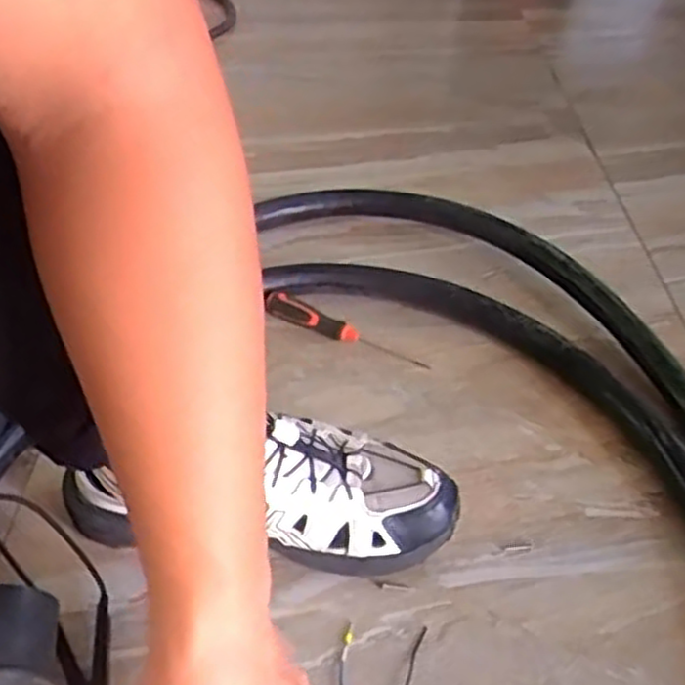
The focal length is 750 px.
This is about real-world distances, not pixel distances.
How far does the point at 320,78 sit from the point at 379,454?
1.13 metres

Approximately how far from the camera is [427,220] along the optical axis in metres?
0.89

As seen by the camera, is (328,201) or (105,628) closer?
(105,628)

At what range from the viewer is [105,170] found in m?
0.22

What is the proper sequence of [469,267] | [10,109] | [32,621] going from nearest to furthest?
[10,109], [32,621], [469,267]

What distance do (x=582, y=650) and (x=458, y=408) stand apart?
228 millimetres

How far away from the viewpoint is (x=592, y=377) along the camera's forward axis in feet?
2.28

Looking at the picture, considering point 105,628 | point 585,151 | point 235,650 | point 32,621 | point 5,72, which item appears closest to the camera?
point 5,72

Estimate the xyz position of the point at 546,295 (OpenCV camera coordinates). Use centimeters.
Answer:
(22.2, -5.1, 82.0)

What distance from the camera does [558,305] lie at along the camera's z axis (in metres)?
0.81

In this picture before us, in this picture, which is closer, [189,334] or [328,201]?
[189,334]

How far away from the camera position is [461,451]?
0.64m

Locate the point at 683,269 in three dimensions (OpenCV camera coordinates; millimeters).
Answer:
(410, -88, 905)

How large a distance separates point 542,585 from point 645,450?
0.18 m

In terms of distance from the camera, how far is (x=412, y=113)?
1.27 metres

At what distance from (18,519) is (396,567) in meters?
0.27

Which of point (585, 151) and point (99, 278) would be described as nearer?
point (99, 278)

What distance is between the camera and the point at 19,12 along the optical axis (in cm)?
18.7

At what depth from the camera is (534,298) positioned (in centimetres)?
82.6

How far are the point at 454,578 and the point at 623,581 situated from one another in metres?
0.13

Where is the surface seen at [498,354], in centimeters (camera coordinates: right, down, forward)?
(15.3, 1.1, 74.0)

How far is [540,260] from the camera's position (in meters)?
0.82

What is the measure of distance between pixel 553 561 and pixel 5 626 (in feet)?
1.23
